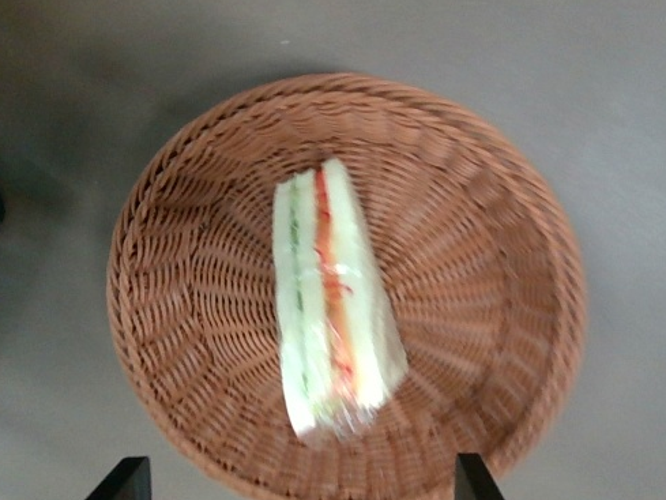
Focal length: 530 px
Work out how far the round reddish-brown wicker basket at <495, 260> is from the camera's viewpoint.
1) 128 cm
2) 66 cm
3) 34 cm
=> 3)
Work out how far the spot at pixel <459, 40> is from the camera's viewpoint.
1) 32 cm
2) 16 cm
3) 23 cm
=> 1)
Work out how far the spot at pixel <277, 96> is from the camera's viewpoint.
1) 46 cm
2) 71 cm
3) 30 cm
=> 3)
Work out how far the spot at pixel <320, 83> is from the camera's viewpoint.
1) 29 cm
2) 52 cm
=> 1)
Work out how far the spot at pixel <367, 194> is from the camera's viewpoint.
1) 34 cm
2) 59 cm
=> 1)
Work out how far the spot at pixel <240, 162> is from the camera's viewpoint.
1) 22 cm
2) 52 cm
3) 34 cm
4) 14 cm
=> 3)
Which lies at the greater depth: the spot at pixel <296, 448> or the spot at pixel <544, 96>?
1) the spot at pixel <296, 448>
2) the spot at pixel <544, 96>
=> 1)
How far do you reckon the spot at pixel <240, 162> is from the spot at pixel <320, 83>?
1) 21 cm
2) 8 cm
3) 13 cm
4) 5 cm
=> 2)
